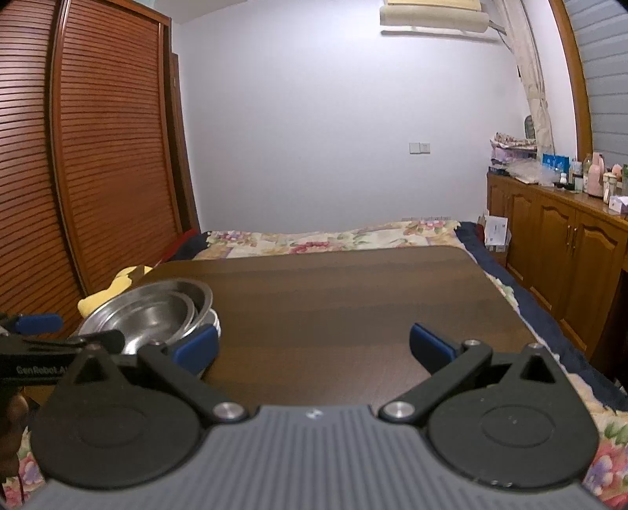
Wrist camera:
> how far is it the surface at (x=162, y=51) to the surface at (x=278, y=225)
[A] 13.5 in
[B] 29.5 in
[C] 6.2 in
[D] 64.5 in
[D] 64.5 in
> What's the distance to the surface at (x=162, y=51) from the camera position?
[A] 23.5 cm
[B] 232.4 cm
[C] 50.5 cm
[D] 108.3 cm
[D] 108.3 cm
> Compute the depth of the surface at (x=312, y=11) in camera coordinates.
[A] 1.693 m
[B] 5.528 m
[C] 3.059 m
[A] 1.693 m
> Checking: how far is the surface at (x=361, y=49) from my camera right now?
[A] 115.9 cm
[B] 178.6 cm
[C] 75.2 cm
[B] 178.6 cm
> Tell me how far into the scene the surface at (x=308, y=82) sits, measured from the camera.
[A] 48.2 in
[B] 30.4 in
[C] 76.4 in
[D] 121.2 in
[C] 76.4 in
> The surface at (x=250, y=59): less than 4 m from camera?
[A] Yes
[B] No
[A] Yes
